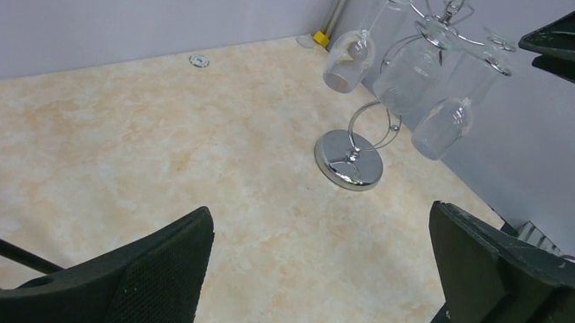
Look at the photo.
(1) Along the approach vector, what's the offset from the TCP to the thin black leg at (1, 245)?
Solution: approx. 8.4 cm
(2) what's the side-to-side gap from the fingers to the thin black leg at (1, 245)
Solution: 30.8 cm to the left
